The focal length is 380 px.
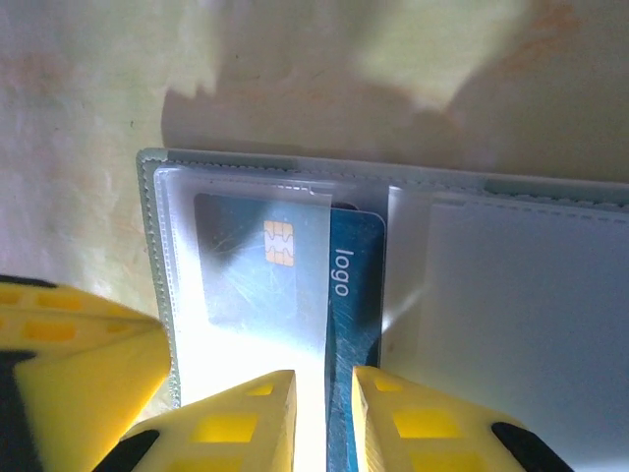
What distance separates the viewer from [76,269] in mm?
178

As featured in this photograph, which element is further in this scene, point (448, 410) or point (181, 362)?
point (181, 362)

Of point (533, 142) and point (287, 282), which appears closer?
point (533, 142)

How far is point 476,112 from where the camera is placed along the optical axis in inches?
2.83

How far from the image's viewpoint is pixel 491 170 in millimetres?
73

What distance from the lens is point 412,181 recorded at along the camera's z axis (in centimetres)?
8.0

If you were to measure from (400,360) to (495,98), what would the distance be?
0.193ft

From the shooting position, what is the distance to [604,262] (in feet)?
0.216

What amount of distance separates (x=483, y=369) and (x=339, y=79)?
0.229ft

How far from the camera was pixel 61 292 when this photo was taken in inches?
4.15

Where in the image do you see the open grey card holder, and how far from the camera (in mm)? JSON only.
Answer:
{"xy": [511, 324], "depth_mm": 75}

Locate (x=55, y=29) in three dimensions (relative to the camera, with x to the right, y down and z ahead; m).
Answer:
(-0.093, -0.074, 0.135)

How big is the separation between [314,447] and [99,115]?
0.132 metres

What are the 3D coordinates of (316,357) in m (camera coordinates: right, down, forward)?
(0.000, 0.032, 0.100)

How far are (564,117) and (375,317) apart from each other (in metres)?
0.053

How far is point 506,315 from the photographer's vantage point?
7.5 centimetres

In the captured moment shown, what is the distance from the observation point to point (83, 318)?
0.095m

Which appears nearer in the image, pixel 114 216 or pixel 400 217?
pixel 400 217
